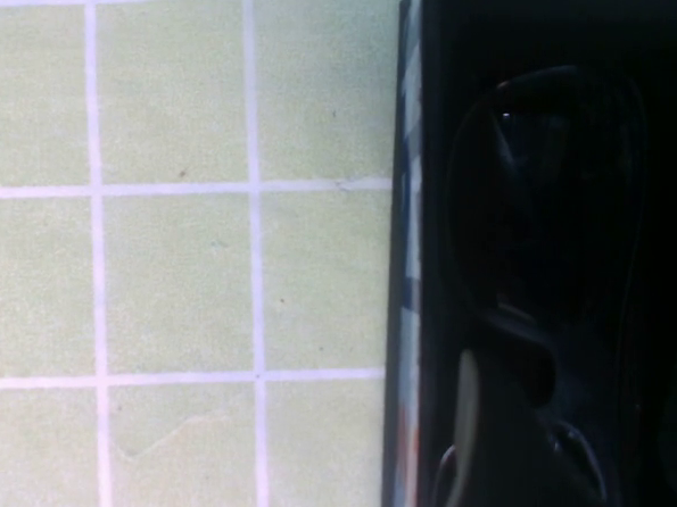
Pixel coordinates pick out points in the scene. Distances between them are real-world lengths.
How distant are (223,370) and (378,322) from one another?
4.2 centimetres

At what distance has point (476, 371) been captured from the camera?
0.105 m

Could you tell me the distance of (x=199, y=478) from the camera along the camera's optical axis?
174 millimetres

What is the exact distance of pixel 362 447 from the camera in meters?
0.175

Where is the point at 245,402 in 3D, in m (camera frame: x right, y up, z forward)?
(-0.024, -0.038, 0.175)

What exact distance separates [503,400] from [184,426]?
0.104 meters

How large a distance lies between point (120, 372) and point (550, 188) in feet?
0.381

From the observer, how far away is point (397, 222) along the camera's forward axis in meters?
0.175

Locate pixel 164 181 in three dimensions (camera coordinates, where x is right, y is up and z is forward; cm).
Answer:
(-4.5, 1.8, 17.5)

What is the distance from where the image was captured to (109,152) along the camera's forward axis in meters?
0.175

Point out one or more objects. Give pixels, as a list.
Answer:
- glasses (571, 463)

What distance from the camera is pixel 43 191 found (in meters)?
0.174

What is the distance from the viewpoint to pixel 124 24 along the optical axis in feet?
0.573

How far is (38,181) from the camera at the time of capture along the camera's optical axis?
0.572 feet

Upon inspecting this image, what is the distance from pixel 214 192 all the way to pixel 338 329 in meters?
0.047
